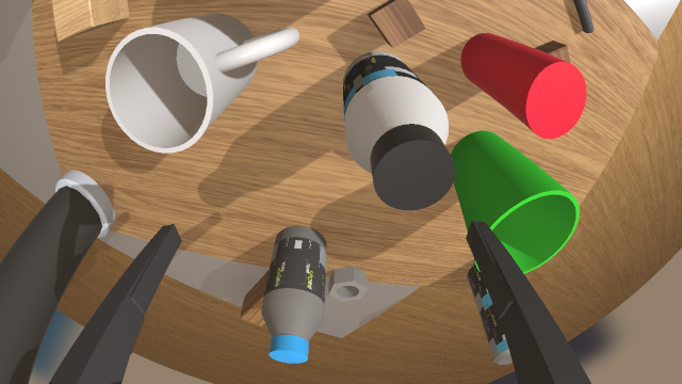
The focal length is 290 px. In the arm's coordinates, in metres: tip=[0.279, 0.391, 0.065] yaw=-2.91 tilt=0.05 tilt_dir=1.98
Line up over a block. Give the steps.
Block: pixel (396, 21)
Spot straight below the gripper: (328, 98)
Gap right in the picture ≈ 0.042 m
Gap up in the picture ≈ 0.056 m
Picture right, in the arm's axes = (cos(yaw), sin(yaw)) = (cos(-2.91), sin(-2.91)) = (-0.973, -0.230)
Picture up, in the arm's axes = (-sin(yaw), cos(yaw)) = (0.230, -0.973)
Move = gap right * picture right + gap up * picture up = 0.042 * (-0.973, -0.230) + 0.056 * (0.230, -0.973) = (-0.028, -0.064) m
Goal = tip + move = (0.279, 0.391) + (-0.028, -0.064) = (0.251, 0.327) m
Length of the move = sqrt((-0.028)^2 + (-0.064)^2) = 0.070 m
Lined up to begin with (within 0.02 m)? 0.070 >= 0.02, so no
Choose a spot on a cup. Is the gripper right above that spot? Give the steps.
Cup: pixel (506, 188)
Spot straight below the gripper: (328, 98)
Gap right in the picture ≈ 0.102 m
Gap up in the picture ≈ -0.023 m
Picture right, in the arm's axes = (cos(yaw), sin(yaw)) = (cos(-2.91), sin(-2.91)) = (-0.973, -0.230)
Picture up, in the arm's axes = (-sin(yaw), cos(yaw)) = (0.230, -0.973)
Move = gap right * picture right + gap up * picture up = 0.102 * (-0.973, -0.230) + (-0.023) * (0.230, -0.973) = (-0.105, -0.001) m
Goal = tip + move = (0.279, 0.391) + (-0.105, -0.001) = (0.174, 0.390) m
Length of the move = sqrt((-0.105)^2 + (-0.001)^2) = 0.105 m
Lined up (within 0.02 m)? 0.105 >= 0.02, so no
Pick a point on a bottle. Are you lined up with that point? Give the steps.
Bottle: pixel (396, 131)
Spot straight below the gripper: (328, 98)
Gap right in the picture ≈ 0.028 m
Gap up in the picture ≈ 0.023 m (measured parallel to the ground, though from here the point appears below the landing spot)
Picture right, in the arm's axes = (cos(yaw), sin(yaw)) = (cos(-2.91), sin(-2.91)) = (-0.973, -0.230)
Picture up, in the arm's axes = (-sin(yaw), cos(yaw)) = (0.230, -0.973)
Move = gap right * picture right + gap up * picture up = 0.028 * (-0.973, -0.230) + 0.023 * (0.230, -0.973) = (-0.022, -0.029) m
Goal = tip + move = (0.279, 0.391) + (-0.022, -0.029) = (0.257, 0.362) m
Length of the move = sqrt((-0.022)^2 + (-0.029)^2) = 0.036 m
Lined up (within 0.02 m)? 0.036 >= 0.02, so no
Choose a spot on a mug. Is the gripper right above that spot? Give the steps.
Mug: pixel (174, 82)
Spot straight below the gripper: (328, 98)
Gap right in the picture ≈ -0.108 m
Gap up in the picture ≈ 0.027 m
Picture right, in the arm's axes = (cos(yaw), sin(yaw)) = (cos(-2.91), sin(-2.91)) = (-0.973, -0.230)
Picture up, in the arm's axes = (-sin(yaw), cos(yaw)) = (0.230, -0.973)
Move = gap right * picture right + gap up * picture up = -0.108 * (-0.973, -0.230) + 0.027 * (0.230, -0.973) = (0.111, -0.001) m
Goal = tip + move = (0.279, 0.391) + (0.111, -0.001) = (0.390, 0.390) m
Length of the move = sqrt(0.111^2 + (-0.001)^2) = 0.111 m
Lined up (within 0.02 m)? 0.111 >= 0.02, so no
